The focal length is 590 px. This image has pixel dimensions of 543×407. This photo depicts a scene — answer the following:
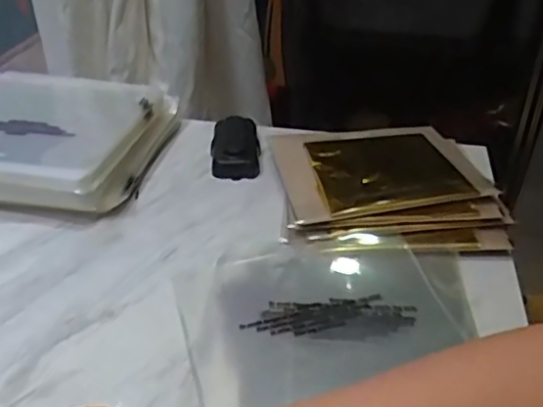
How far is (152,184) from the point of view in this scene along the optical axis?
615mm

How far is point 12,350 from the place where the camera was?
0.43m

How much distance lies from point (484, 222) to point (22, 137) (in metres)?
0.45

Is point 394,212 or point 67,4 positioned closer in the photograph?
point 394,212

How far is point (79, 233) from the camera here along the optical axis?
54.3 centimetres

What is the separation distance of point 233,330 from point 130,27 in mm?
580

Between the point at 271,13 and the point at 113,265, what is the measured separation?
70.7cm

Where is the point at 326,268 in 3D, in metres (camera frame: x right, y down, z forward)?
(0.046, 0.055, 0.492)

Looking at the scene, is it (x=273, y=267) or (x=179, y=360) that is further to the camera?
(x=273, y=267)

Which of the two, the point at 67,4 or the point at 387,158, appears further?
the point at 67,4

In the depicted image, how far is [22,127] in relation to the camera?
23.65 inches

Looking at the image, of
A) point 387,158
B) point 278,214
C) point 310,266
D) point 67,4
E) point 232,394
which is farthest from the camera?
point 67,4

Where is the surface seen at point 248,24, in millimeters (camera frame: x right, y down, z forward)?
(-36, -274, 903)

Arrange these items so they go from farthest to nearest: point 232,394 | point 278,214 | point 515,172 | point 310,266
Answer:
point 515,172 > point 278,214 > point 310,266 > point 232,394

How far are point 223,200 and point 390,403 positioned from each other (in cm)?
32.8

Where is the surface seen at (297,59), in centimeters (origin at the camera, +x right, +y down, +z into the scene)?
(5.5, -30.2, 123.2)

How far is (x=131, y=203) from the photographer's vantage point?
582 millimetres

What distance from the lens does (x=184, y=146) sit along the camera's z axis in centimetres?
68.0

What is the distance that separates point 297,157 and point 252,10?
39.8cm

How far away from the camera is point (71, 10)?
2.699ft

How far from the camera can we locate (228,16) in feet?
2.93

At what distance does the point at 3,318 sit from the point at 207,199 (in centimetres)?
22.2

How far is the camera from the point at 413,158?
1.976 feet
